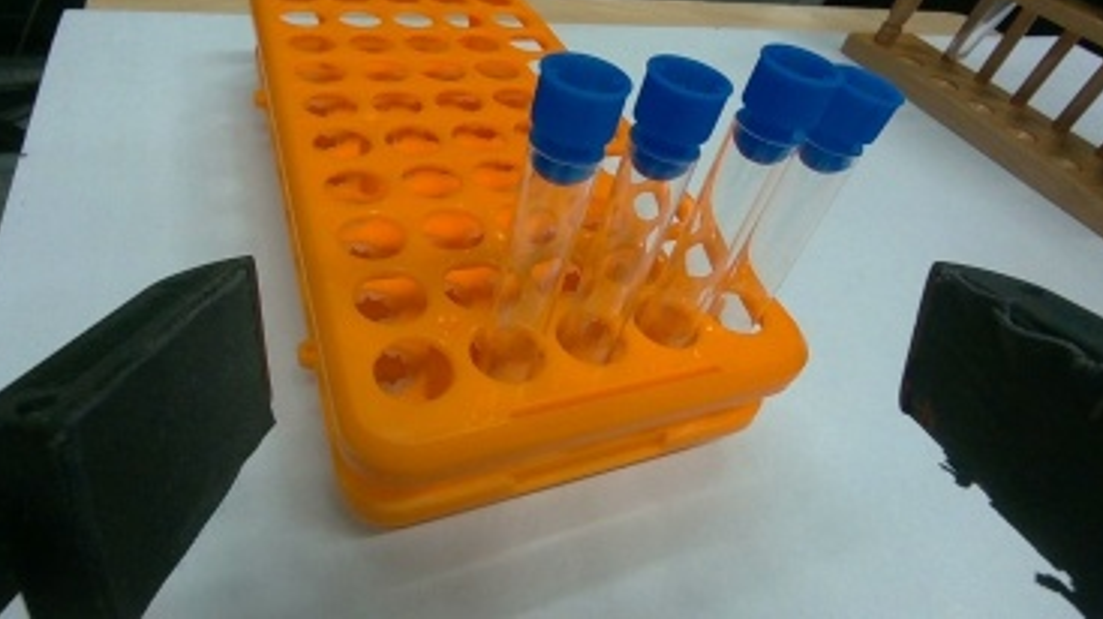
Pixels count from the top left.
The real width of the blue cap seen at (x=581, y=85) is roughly 0.6 inches.
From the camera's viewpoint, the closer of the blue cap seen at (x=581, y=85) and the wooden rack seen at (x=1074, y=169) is the blue cap.
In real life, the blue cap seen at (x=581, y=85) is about 0.9 inches long.
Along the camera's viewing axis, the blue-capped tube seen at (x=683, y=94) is 4.5 inches out.
